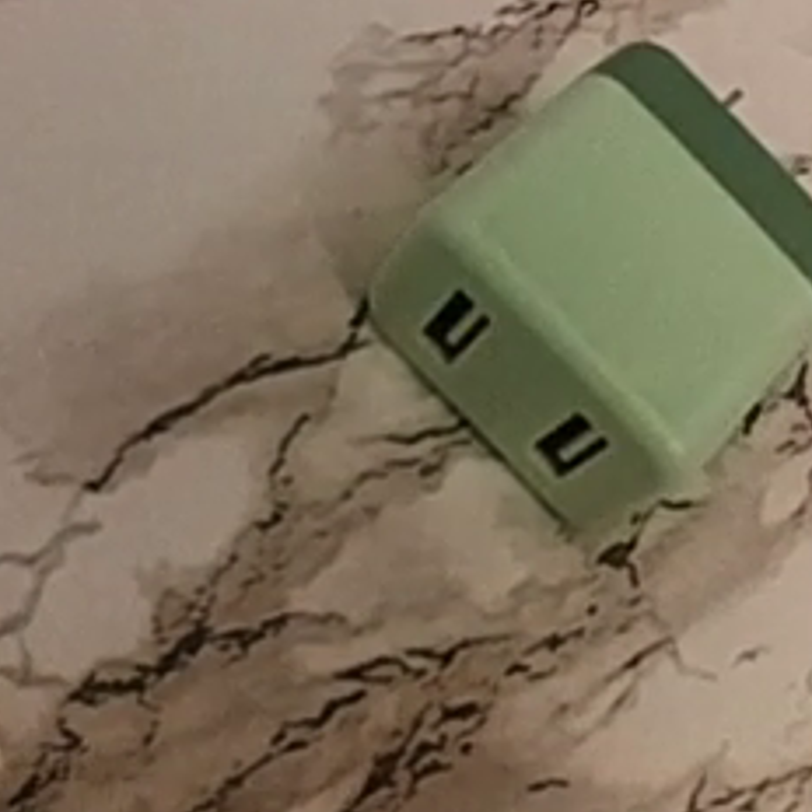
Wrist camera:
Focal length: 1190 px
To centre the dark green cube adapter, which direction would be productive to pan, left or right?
Right
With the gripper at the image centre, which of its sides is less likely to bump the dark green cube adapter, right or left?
Left
